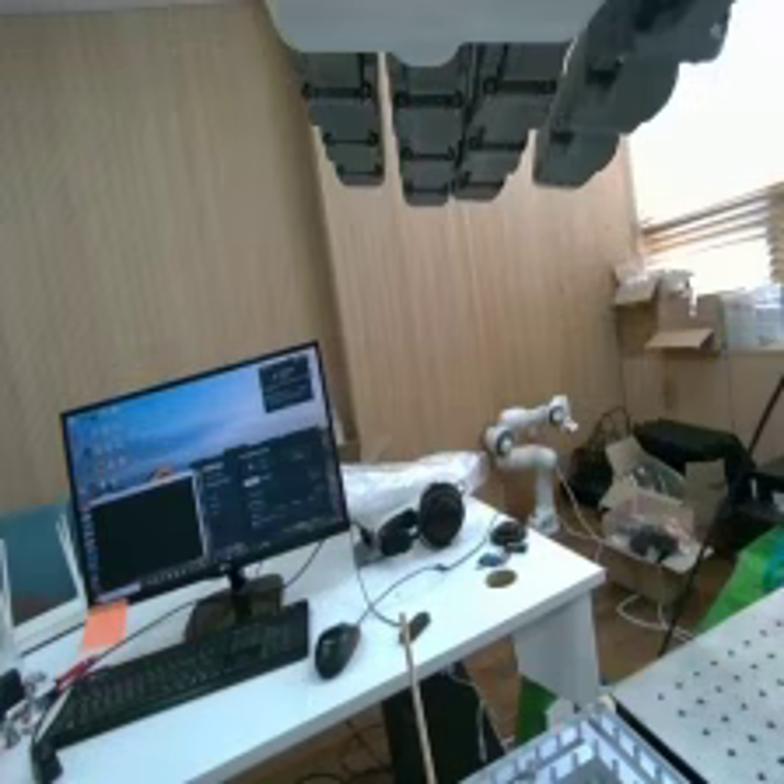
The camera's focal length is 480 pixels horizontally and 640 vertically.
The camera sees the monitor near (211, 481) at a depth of 1013 millimeters.
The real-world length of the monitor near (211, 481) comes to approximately 545 millimeters.
